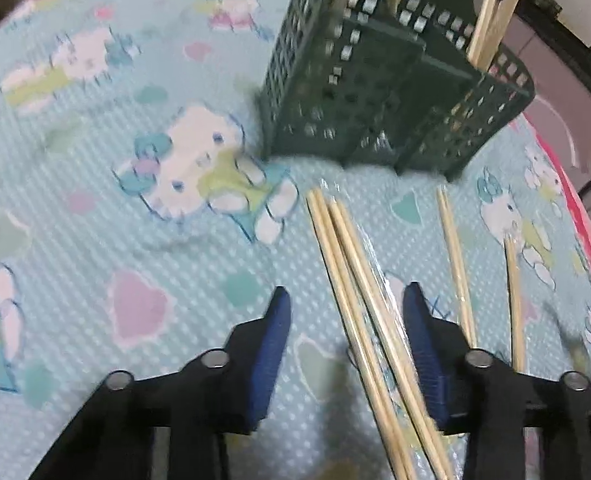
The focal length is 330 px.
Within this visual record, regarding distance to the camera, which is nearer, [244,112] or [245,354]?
[245,354]

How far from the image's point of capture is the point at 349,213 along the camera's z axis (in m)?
0.207

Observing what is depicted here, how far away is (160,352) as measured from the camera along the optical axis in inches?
5.35

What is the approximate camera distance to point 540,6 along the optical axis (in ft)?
1.834

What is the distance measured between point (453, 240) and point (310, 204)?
0.110m

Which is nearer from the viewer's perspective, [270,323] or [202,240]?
[270,323]

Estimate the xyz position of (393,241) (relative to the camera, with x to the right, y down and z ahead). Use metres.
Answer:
(0.062, 0.001, 0.209)

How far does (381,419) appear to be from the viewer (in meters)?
0.147

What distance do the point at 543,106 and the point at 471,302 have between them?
58.1cm

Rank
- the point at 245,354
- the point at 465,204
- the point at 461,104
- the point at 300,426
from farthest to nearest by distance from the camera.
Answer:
the point at 465,204
the point at 461,104
the point at 300,426
the point at 245,354

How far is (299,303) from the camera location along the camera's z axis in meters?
0.169

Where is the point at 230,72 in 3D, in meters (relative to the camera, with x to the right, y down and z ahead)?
(-0.057, -0.134, 0.245)

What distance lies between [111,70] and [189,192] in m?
0.135

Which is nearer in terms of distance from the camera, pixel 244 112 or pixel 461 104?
pixel 461 104

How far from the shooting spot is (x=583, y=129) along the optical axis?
42.4 cm

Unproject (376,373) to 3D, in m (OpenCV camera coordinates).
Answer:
(0.040, 0.069, 0.158)

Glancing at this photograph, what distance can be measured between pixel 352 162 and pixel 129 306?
0.172m

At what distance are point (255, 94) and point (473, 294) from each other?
22.0 centimetres

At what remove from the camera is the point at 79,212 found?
0.152 metres

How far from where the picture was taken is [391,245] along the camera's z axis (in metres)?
0.206

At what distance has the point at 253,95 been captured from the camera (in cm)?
23.8

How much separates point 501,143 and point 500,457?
1.329 feet

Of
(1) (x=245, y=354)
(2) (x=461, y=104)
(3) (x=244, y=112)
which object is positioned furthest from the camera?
(3) (x=244, y=112)
